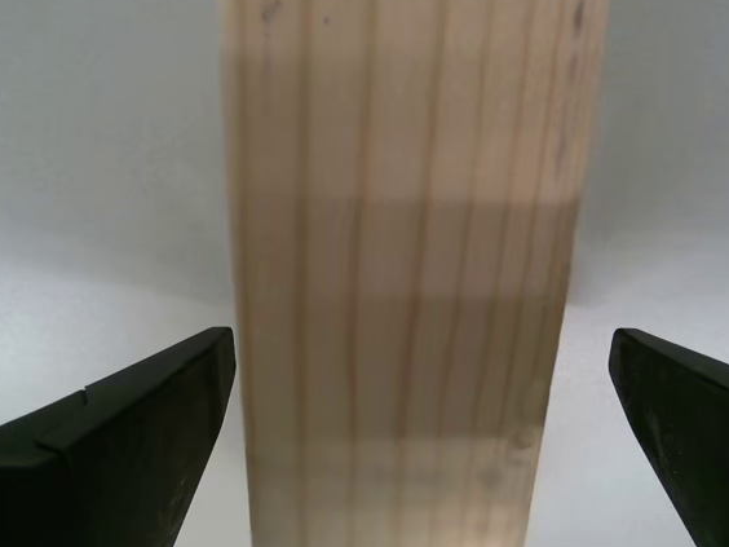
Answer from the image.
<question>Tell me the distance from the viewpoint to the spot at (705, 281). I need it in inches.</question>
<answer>About 4.8 in.</answer>
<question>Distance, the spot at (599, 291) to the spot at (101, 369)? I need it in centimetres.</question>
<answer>About 12.9 cm.</answer>
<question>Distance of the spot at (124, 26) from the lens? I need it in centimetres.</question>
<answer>About 10.6 cm.</answer>
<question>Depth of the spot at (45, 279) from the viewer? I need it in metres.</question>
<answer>About 0.127 m.</answer>
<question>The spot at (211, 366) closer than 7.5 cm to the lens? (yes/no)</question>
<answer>No.</answer>
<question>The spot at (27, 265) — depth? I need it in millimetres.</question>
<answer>About 125 mm.</answer>
